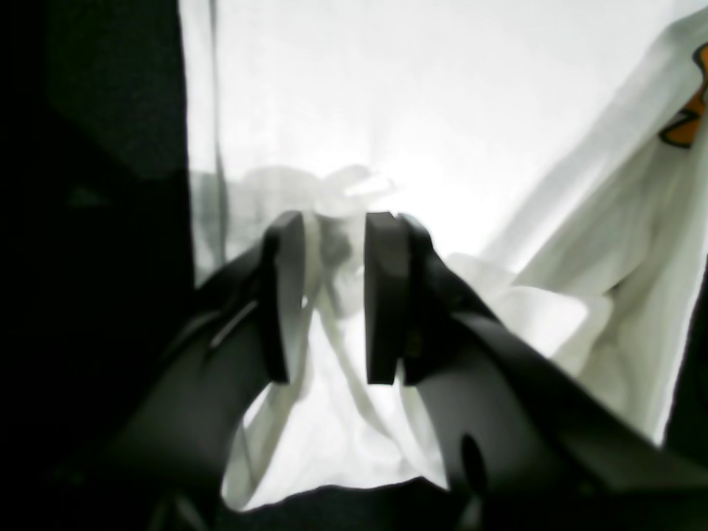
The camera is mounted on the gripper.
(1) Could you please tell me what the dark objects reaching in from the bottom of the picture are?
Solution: Gripper fingers
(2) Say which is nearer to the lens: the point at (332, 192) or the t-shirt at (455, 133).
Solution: The point at (332, 192) is nearer.
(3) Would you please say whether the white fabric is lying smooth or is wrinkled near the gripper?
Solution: Wrinkled and bunched up
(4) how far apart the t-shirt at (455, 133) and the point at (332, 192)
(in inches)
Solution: 2.4 inches
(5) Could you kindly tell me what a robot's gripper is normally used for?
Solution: Grasping and holding objects
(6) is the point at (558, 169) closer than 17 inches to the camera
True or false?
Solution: true
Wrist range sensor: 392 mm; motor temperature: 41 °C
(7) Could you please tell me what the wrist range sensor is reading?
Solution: The wrist range sensor is reading 392 mm.
